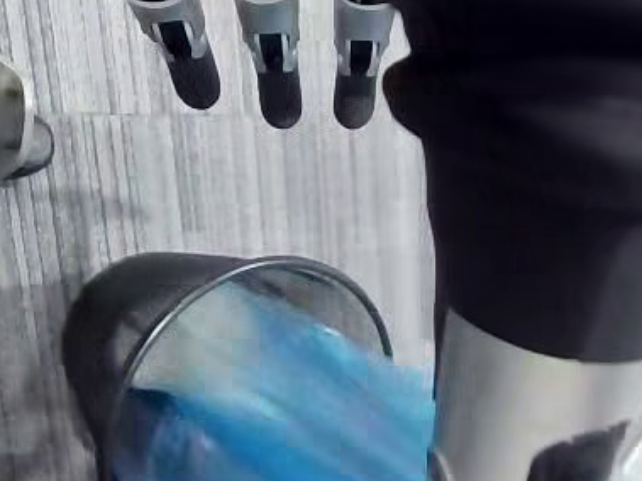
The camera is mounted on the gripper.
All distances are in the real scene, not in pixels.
Checking: how far is the point at (490, 356) from the point at (258, 53)? Tell me briefly.
Answer:
Looks like 12.9 cm.
distance from camera to the point at (437, 468)? Tell me briefly.
Answer:
It's about 9.7 cm away.
Quick check: how far is the point at (27, 476) from the point at (358, 214)? Tell me briefly.
Answer:
It's about 40.1 cm.
